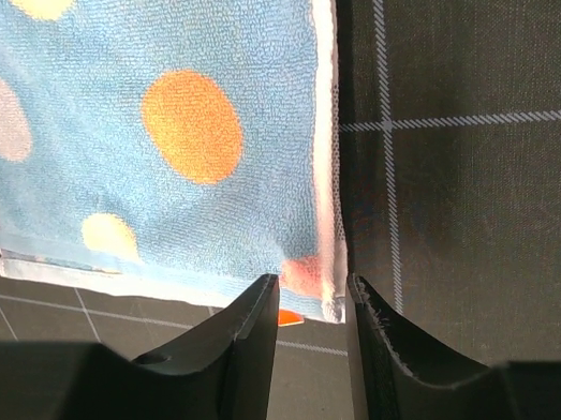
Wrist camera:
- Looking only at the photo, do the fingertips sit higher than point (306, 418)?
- Yes.
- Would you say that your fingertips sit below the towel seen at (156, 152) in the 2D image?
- Yes.
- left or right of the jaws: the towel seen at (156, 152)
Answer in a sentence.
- The lateral correction needed for the towel is to the left.
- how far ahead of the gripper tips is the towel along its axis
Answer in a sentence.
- In the pointing direction, the distance still to close between the jaws and the towel is 0.065 meters.
